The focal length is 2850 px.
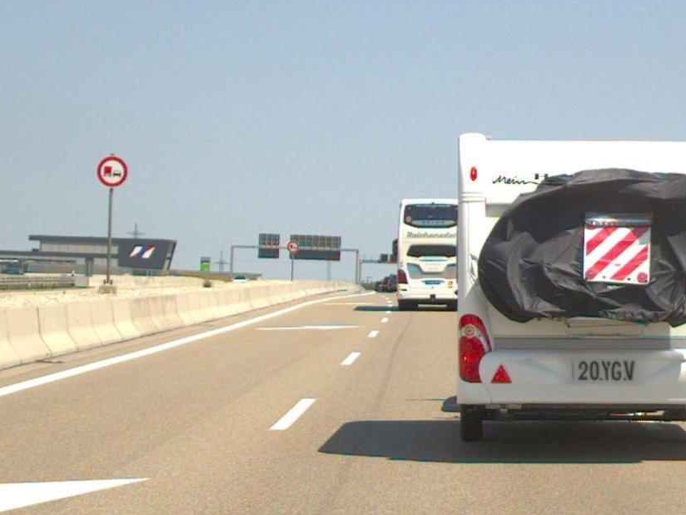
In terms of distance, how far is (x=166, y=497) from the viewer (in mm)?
18462

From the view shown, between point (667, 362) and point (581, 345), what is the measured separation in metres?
0.63

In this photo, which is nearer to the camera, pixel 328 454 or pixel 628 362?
pixel 628 362

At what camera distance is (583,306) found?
2007cm

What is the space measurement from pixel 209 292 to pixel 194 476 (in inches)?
2043

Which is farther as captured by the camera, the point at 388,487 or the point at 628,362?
the point at 628,362

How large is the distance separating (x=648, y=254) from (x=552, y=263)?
2.27 feet

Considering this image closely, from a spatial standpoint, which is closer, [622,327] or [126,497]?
[126,497]

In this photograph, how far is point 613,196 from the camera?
20205mm

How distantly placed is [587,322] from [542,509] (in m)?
2.66

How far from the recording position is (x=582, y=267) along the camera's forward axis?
791 inches

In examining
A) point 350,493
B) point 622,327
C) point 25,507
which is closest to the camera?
point 25,507

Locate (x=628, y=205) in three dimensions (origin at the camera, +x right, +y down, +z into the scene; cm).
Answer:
(204, -37, 2027)

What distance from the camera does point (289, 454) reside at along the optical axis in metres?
22.6

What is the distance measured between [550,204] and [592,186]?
0.34 m

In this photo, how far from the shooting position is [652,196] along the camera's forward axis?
20.2 metres

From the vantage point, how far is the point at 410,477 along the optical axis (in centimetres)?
2034

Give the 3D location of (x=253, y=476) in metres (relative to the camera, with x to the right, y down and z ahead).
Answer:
(-0.63, 1.55, 20.36)

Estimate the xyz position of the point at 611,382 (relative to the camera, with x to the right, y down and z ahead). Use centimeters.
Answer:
(195, 90, 2071)

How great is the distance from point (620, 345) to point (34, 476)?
430cm

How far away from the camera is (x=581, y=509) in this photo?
17.7 metres

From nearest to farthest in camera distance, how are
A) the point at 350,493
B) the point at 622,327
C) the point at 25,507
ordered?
1. the point at 25,507
2. the point at 350,493
3. the point at 622,327

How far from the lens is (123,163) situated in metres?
67.4
